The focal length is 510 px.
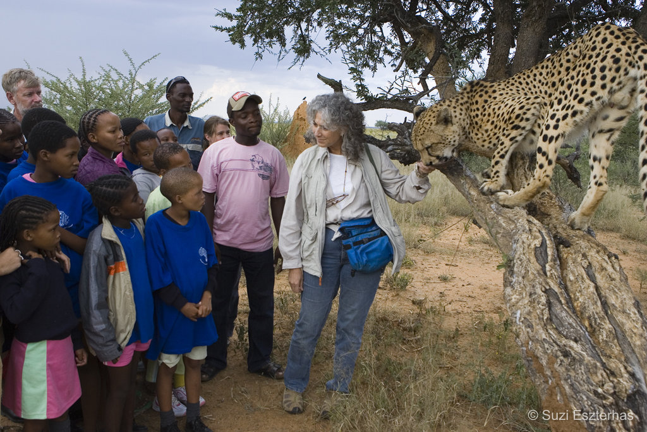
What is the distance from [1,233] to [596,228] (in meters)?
10.8

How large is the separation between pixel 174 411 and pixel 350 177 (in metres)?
2.04

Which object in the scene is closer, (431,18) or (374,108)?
(374,108)

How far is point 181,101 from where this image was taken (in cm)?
452

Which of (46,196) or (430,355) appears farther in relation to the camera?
(430,355)

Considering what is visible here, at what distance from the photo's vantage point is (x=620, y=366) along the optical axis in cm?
263

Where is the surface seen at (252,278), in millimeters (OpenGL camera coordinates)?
(-568, -500, -4098)

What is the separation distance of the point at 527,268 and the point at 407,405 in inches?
48.9

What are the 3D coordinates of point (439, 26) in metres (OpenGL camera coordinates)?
(1.21, 1.97, -5.33)

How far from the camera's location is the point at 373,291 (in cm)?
351

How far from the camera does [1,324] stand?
8.60 ft

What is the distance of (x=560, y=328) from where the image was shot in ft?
9.02

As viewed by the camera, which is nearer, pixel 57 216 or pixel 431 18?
pixel 57 216

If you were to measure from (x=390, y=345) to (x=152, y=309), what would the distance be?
250 cm

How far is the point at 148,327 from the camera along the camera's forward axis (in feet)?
9.89

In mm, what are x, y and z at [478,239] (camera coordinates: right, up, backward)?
(2798, -422, -9242)

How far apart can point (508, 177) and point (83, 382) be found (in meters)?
3.44

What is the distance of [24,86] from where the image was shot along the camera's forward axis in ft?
13.9

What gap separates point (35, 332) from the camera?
2613 millimetres

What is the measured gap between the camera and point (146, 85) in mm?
11203

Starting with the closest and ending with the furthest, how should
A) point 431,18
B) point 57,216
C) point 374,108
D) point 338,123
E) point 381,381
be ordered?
point 57,216 < point 338,123 < point 381,381 < point 374,108 < point 431,18

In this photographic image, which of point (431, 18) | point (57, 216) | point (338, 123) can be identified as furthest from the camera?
point (431, 18)

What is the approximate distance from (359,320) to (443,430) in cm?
92
